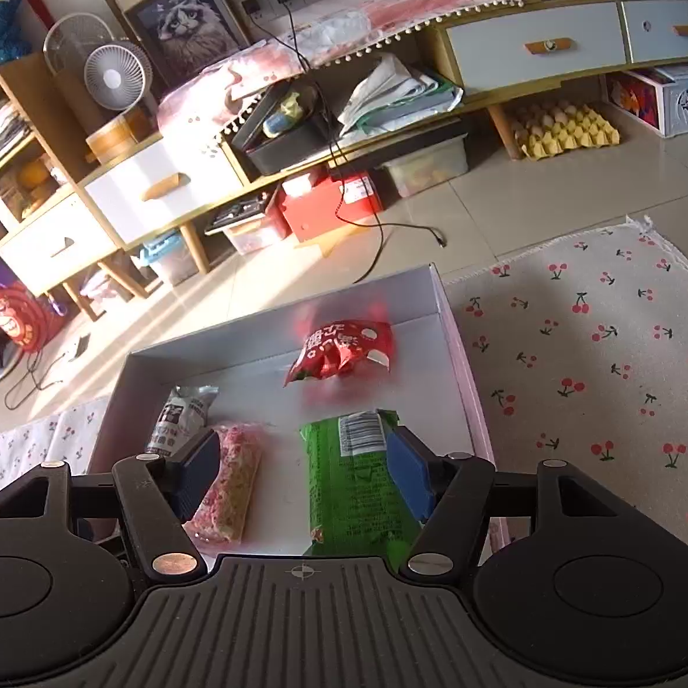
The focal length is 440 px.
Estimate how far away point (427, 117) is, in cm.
81.5
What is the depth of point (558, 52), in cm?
70.0
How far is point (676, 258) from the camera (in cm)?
21.9
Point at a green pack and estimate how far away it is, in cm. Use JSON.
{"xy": [355, 472], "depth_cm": 18.2}
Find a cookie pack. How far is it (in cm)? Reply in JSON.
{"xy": [180, 417], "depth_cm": 28.6}
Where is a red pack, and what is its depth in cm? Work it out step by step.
Location: (341, 350)
Endpoints: (299, 354), (394, 340)
Size in pixels = sqrt((394 - 299)^2 + (354 - 340)^2) = 96 px
Real size: about 6.3 cm
Depth = focal length * real size / size in pixels = 440 * 6.3 / 96 = 28.9 cm
